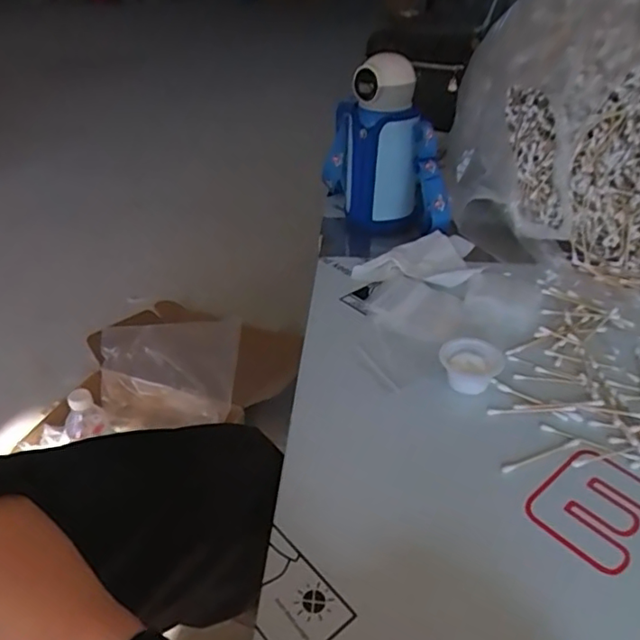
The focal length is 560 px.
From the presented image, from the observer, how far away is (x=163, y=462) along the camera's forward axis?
0.42 metres

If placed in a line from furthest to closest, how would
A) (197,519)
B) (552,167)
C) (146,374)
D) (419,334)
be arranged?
(146,374) → (552,167) → (419,334) → (197,519)

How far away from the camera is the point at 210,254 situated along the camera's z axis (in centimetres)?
200.8

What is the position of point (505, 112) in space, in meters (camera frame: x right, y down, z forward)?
(0.229, -0.257, 0.690)

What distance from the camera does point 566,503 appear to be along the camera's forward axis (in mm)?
394

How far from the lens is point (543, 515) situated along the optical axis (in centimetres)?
38.9

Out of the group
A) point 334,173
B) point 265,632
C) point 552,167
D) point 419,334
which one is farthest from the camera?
point 334,173

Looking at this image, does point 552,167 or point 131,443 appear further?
point 552,167

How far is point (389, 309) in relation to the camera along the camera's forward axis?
1.921 feet

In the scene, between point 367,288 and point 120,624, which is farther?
point 367,288

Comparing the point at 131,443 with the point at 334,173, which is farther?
the point at 334,173

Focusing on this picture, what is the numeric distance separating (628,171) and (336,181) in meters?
0.37

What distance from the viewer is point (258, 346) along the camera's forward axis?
134.3 centimetres

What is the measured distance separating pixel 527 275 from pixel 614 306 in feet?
0.33

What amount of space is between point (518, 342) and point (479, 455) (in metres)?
0.15

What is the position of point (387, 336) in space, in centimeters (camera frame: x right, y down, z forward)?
(6.6, 1.6, 55.1)

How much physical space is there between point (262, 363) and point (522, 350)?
876 mm

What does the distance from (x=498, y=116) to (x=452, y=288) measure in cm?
24.4

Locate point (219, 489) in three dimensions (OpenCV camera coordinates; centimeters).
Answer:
(-7.6, 12.9, 42.4)

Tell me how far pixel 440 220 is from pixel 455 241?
47 millimetres

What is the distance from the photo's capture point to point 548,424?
1.488 ft

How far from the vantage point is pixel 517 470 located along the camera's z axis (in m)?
0.42

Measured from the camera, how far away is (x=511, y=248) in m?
0.67
